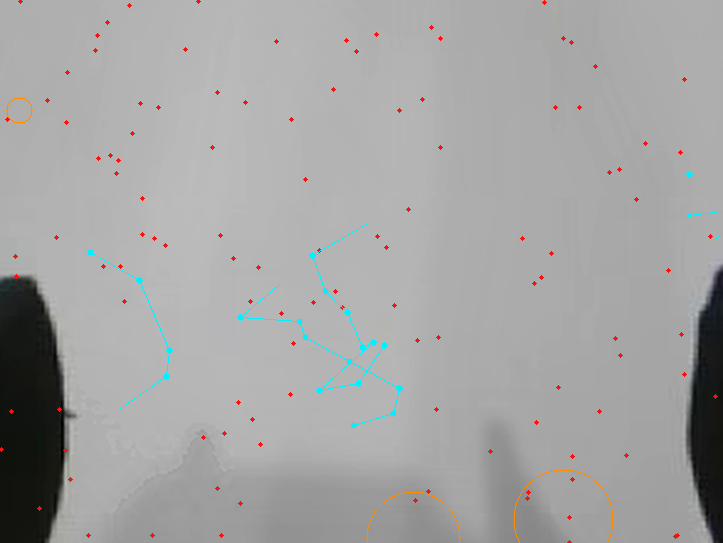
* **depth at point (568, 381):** 0.311 m.
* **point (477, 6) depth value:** 0.368 m.
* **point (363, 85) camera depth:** 0.354 m.
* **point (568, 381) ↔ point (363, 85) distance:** 0.106 m.
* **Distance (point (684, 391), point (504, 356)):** 0.046 m.
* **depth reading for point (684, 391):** 0.310 m.
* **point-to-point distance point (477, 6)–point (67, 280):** 0.147 m.
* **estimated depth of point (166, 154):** 0.344 m.
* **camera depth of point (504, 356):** 0.314 m.
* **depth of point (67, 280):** 0.326 m.
